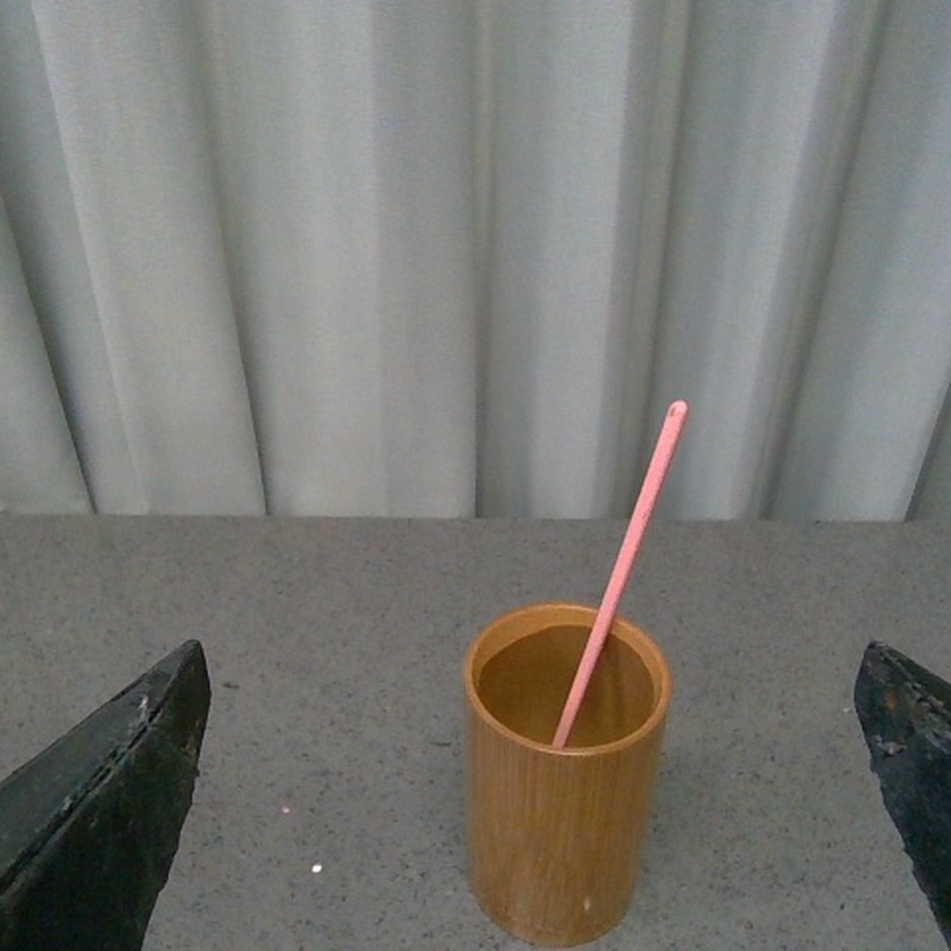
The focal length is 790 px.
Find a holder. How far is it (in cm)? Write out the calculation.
Location: (567, 813)
Opposite edges: (468, 775), (654, 775)
Apparent size = 654 - 468 = 186 px
Physical size ≈ 7.2 cm
Distance = focal length · physical size / apparent size = 790 · 7.2 / 186 = 30.6 cm
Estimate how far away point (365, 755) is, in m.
0.434
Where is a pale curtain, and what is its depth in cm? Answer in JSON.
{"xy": [316, 256], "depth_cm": 53.7}
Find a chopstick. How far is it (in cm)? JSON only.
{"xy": [621, 573], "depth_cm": 31.4}
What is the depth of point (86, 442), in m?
0.636
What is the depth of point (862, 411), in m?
0.604
